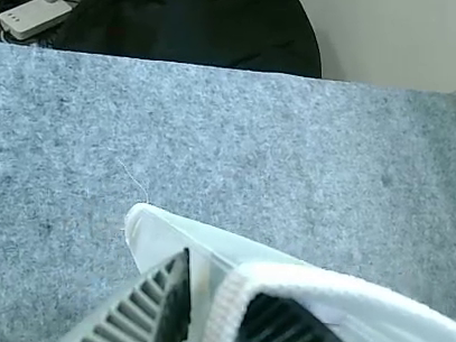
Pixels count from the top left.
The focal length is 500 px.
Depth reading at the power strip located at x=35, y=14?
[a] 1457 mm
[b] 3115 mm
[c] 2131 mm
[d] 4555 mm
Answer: a
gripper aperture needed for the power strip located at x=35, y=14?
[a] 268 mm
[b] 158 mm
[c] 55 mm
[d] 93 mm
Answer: d
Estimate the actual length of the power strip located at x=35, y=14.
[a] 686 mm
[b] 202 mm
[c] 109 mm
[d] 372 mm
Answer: b
